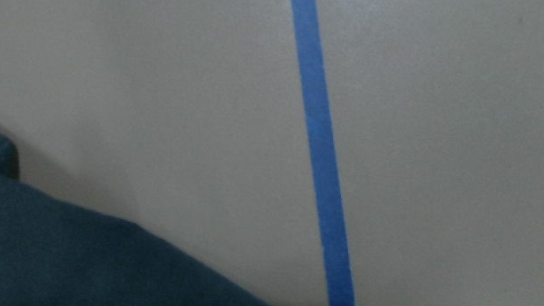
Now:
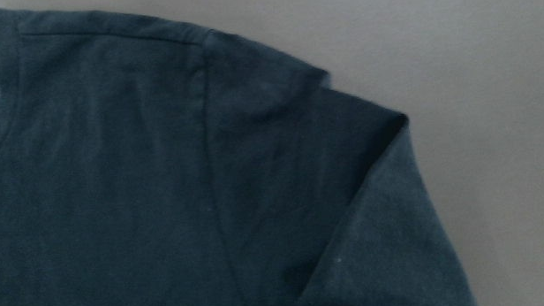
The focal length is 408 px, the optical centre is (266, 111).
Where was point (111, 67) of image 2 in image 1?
out of view
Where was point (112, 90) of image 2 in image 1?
out of view
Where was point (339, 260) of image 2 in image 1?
out of view
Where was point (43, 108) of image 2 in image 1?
out of view
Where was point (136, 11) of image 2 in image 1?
out of view
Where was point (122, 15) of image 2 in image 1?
out of view
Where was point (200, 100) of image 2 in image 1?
out of view
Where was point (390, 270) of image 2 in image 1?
out of view
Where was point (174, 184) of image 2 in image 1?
out of view
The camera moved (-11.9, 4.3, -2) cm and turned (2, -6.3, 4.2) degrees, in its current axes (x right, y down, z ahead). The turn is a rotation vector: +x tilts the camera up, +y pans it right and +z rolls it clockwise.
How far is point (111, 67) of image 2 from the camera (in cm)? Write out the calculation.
Same point in image 1: out of view, so can't triangulate
Estimated depth ~ 23.9 cm
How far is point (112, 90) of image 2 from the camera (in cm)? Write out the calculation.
Same point in image 1: out of view, so can't triangulate
Estimated depth ~ 23.7 cm
